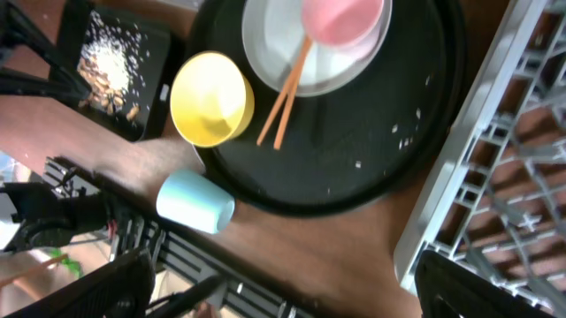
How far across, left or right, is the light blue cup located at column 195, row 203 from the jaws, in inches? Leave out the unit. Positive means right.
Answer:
-4.3
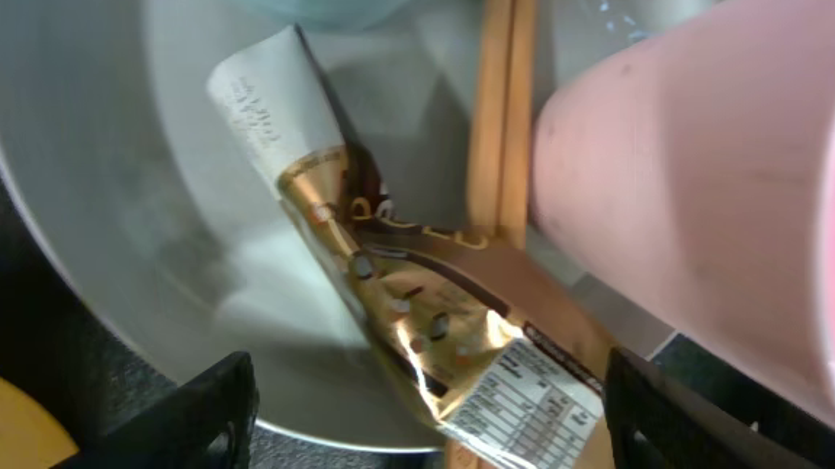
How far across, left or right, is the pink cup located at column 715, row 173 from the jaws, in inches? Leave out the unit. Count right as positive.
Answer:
+1.5
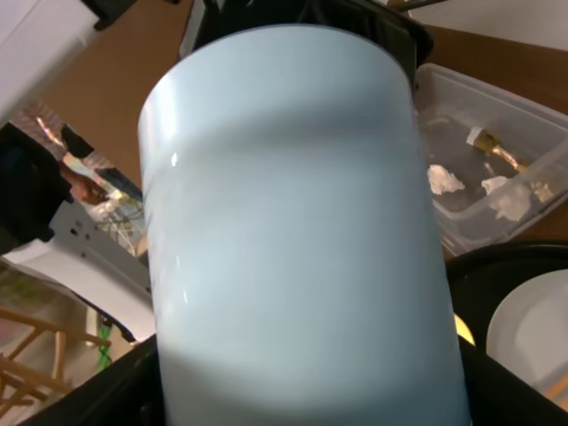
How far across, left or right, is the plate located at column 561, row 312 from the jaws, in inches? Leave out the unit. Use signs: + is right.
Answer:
+11.2
